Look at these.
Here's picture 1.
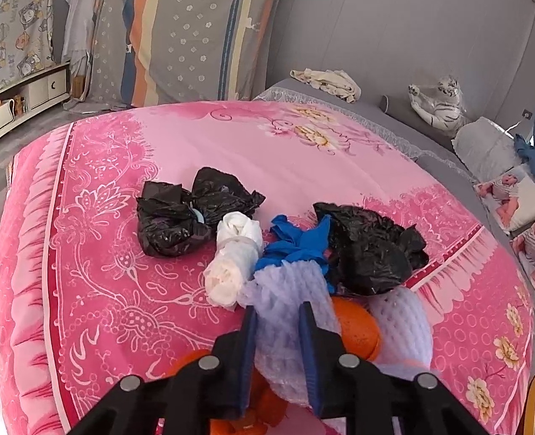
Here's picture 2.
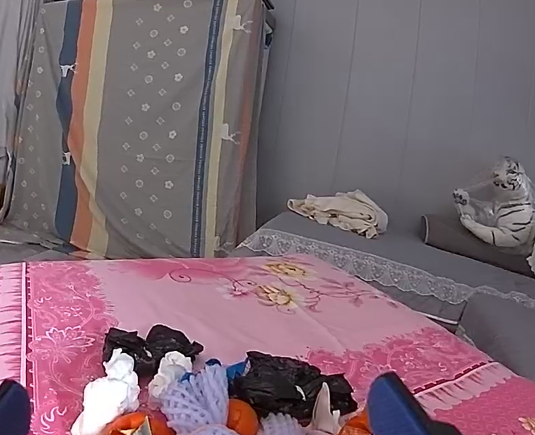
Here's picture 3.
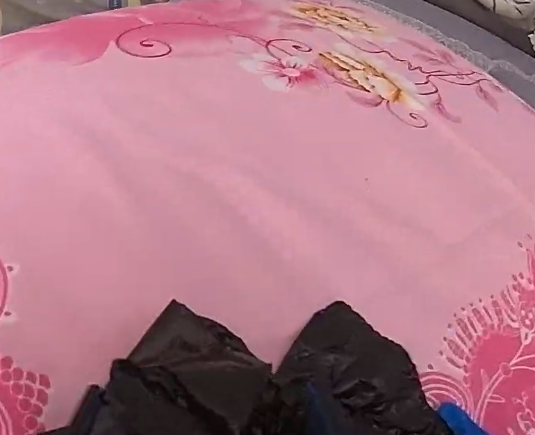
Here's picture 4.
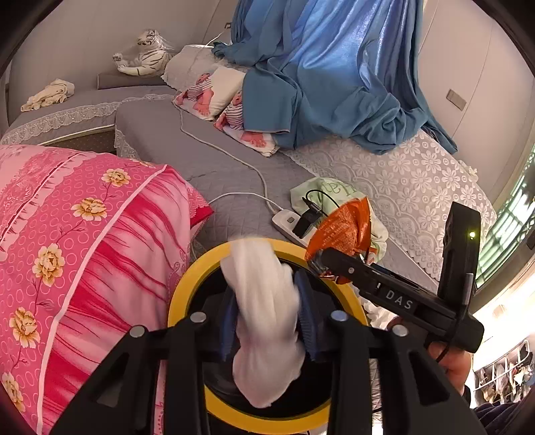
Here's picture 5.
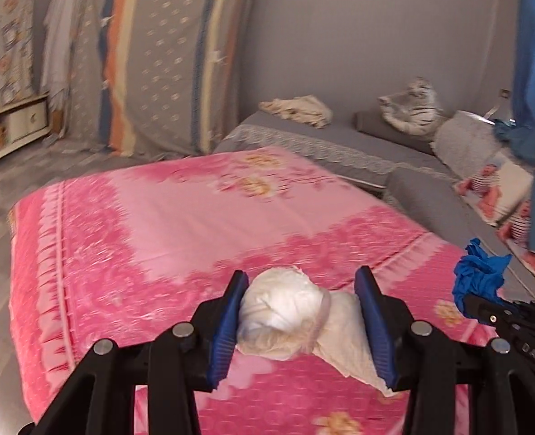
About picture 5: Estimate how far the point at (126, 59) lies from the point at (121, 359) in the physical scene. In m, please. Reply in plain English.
The real-world distance between the point at (121, 359) and the point at (126, 59) is approximately 2.383 m.
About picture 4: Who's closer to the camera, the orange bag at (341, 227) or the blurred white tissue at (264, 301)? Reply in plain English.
Between the orange bag at (341, 227) and the blurred white tissue at (264, 301), the one closer to the camera is the blurred white tissue.
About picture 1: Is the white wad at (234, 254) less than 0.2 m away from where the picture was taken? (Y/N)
Y.
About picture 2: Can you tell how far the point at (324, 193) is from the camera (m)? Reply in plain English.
From the lens, the point at (324, 193) is about 2.568 m away.
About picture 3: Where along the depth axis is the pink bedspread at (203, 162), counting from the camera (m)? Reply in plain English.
The distance from the camera to the pink bedspread at (203, 162) is 0.199 m.
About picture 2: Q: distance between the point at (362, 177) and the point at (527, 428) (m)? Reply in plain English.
Straight-line distance, the point at (362, 177) to the point at (527, 428): 2.181 m.
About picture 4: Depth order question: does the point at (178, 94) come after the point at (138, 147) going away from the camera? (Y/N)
Y.
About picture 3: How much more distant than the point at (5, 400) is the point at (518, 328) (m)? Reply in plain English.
The depth of the point at (518, 328) minus the depth of the point at (5, 400) comes out to 0.076 m.
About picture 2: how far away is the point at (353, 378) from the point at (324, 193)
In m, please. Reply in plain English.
A string stretched from the point at (324, 193) to the point at (353, 378) would measure 2.117 m.
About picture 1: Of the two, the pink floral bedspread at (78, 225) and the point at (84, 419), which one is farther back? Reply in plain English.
In terms of distance to the camera, between the pink floral bedspread at (78, 225) and the point at (84, 419) the larger belongs to the pink floral bedspread at (78, 225).
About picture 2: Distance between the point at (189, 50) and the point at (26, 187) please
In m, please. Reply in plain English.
As the crow flies, the point at (189, 50) to the point at (26, 187) is 1.403 m.
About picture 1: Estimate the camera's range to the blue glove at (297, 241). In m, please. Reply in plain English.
The blue glove at (297, 241) appears at a camera distance of 0.200 m.
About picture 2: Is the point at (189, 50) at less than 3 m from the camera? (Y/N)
Y.
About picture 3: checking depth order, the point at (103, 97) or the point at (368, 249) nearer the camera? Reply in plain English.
Measured from the camera, the closer of the point at (103, 97) and the point at (368, 249) is the point at (368, 249).
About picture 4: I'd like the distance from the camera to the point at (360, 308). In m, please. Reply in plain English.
From the lens, the point at (360, 308) is about 0.281 m away.
